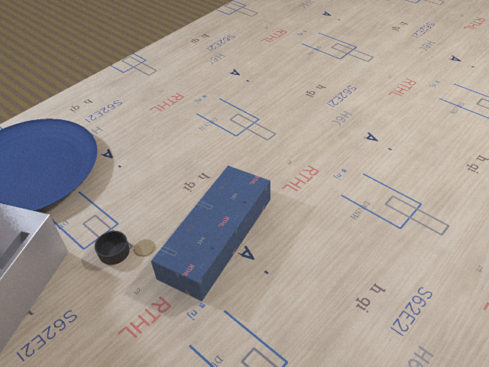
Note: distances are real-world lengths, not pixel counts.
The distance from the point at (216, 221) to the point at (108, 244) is 13.7 cm.
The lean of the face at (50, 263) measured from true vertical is 0°.
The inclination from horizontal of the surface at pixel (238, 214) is 0°.
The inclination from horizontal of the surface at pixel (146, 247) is 0°.
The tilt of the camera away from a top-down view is 44°.
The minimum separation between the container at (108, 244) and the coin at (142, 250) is 0.6 cm.
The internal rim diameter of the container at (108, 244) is 3.5 cm.
